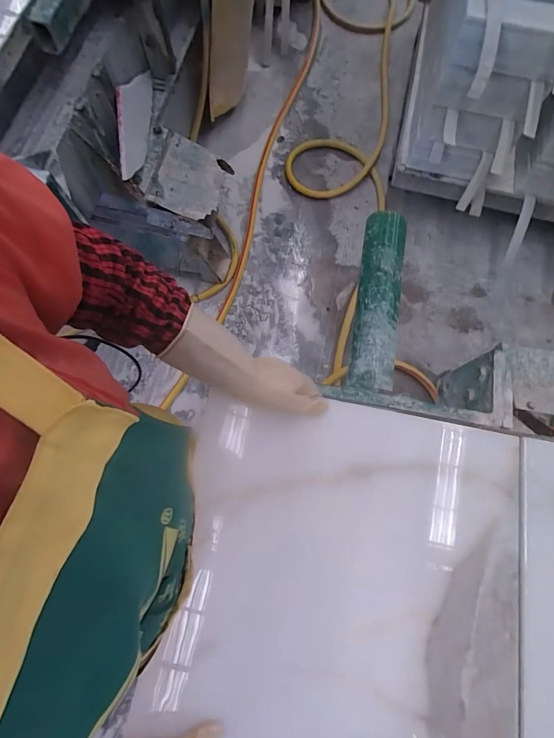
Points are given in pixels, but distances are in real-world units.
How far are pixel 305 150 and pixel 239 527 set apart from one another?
61.85 inches

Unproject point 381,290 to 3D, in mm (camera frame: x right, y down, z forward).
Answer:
(204, -154, 696)

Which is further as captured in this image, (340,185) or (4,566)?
(340,185)

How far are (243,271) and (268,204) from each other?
0.326m

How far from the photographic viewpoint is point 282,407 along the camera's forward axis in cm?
48.7

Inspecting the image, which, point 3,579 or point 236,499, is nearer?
point 3,579

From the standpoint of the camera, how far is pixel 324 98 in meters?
1.655

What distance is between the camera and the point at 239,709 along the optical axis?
16.56 inches

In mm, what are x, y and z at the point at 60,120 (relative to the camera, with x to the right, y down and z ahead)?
(-507, -585, 843)

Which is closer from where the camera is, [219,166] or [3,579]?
[3,579]

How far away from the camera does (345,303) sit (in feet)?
4.578

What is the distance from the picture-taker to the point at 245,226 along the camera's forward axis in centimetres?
149.7

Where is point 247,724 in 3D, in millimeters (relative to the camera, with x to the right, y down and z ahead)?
(-34, 405, 417)

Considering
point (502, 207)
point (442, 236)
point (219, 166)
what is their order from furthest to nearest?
point (442, 236) → point (502, 207) → point (219, 166)

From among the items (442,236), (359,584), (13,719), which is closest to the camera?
(13,719)

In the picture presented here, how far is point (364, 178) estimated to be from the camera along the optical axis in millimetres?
1534

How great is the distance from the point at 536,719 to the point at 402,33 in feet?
7.997

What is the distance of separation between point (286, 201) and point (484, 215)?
788 mm

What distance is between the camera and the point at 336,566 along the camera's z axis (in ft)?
1.589

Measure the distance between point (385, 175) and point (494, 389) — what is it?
133.9 cm

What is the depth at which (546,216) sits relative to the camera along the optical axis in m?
1.300

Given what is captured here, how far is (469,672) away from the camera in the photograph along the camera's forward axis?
0.442m

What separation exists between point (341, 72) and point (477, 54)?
93.9 cm
